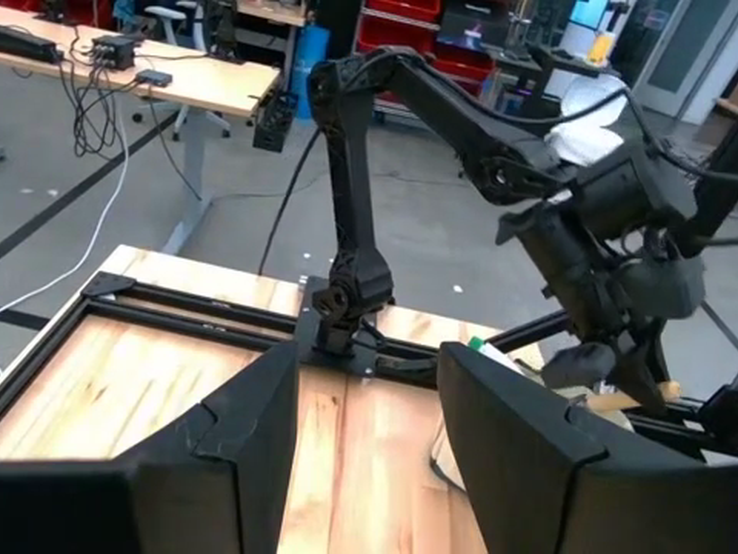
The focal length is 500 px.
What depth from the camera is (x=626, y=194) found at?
407mm

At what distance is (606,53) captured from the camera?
356.6cm

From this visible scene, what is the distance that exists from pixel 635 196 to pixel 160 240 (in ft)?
7.354

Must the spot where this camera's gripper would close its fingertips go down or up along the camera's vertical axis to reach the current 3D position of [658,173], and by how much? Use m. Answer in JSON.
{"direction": "up", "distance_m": 0.100}

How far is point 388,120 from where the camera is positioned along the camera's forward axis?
453.6cm

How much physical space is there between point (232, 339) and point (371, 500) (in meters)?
0.296

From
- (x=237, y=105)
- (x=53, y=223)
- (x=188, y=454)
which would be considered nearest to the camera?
(x=188, y=454)

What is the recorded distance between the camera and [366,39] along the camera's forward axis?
405.8cm

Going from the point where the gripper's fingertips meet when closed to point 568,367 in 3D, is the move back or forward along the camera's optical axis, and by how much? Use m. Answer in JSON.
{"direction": "forward", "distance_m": 0.315}

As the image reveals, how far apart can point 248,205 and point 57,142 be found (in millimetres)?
1283

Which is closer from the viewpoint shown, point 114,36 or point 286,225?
point 114,36

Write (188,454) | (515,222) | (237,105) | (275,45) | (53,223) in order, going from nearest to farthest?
(188,454) → (515,222) → (237,105) → (53,223) → (275,45)

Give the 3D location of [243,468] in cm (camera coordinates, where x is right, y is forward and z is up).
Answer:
(-1.6, 6.2, -2.5)

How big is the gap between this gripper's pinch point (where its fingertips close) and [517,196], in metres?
0.382

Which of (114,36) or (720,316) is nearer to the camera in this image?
(114,36)

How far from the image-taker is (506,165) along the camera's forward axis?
0.457 m

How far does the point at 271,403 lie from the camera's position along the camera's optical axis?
7.6cm

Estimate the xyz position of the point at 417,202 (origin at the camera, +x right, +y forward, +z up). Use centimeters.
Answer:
(31.7, 340.5, 50.2)

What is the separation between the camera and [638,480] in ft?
0.164

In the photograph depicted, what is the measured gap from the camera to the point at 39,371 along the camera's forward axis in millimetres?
588

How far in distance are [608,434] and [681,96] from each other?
6640mm

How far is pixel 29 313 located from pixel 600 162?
1991 millimetres

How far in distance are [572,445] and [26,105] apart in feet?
13.367

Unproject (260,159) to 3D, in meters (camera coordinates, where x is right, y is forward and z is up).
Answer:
(-0.739, 3.328, 0.796)

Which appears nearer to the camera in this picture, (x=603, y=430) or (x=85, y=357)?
(x=603, y=430)

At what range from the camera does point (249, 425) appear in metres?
0.067

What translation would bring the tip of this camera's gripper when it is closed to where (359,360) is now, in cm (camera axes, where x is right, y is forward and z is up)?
(-1.7, 61.0, -10.1)
